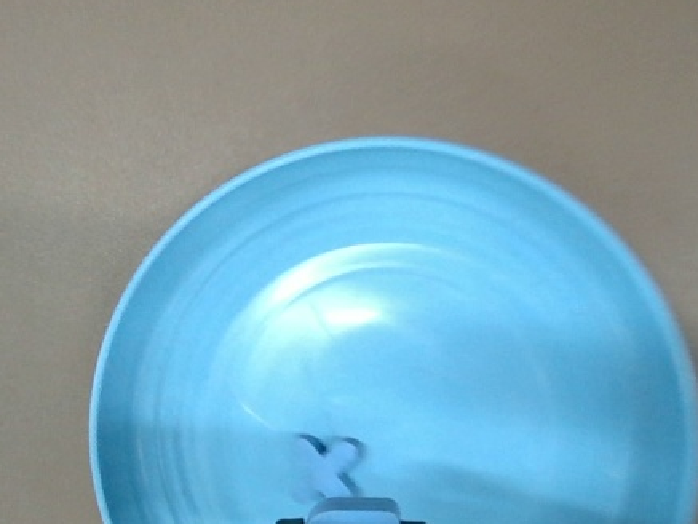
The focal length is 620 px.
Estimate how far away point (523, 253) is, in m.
0.202
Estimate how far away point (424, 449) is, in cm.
21.9
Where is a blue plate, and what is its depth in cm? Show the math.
Location: (406, 297)
Endpoints: (98, 370), (696, 397)
Apparent span = sqrt((696 - 98)^2 + (397 - 370)^2) = 599 px
Physical span ≈ 19.5 cm
Distance = focal length * physical span / apparent span = 620 * 19.5 / 599 = 20.2 cm
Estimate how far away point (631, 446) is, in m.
0.203
